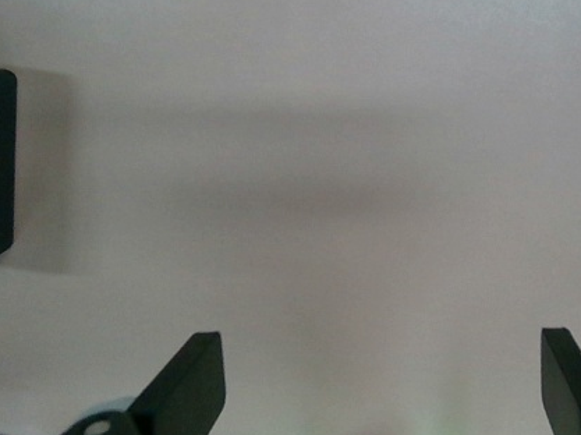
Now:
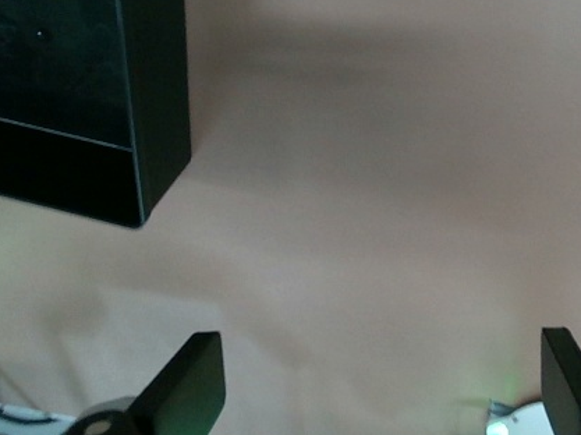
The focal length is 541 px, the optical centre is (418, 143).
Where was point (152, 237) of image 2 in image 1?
out of view
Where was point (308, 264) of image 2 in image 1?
[119, 340]
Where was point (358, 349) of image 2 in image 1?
hidden
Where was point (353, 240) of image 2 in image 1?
[158, 310]
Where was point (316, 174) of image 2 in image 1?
[124, 250]
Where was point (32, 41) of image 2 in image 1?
out of view
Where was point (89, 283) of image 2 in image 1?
out of view
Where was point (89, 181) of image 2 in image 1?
out of view
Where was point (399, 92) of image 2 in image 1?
[187, 173]
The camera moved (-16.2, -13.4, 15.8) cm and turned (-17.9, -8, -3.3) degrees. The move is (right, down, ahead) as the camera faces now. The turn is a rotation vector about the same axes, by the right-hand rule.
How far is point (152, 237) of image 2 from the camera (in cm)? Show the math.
Match in image 1: out of view, so can't triangulate
Depth by eye ≈ 63.2 cm
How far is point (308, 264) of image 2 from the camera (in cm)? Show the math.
Match in image 1: (119, 340)
Lens distortion: small
With the camera's turn undone = (119, 340) rotated by (17.9, 8, 3.3) degrees = (219, 143)
Disparity in y = 143 − 264 = -121 px
Pixels from centre = 143 − 143 = 0 px
Depth = (focal length × move down − pixels from centre × move ahead) ÷ disparity = (541 × (-13.4) − 0 × 15.8) ÷ (-121) = (-7249.4 − 0) ÷ (-121) = -7249.4 ÷ (-121) = 59.9 cm
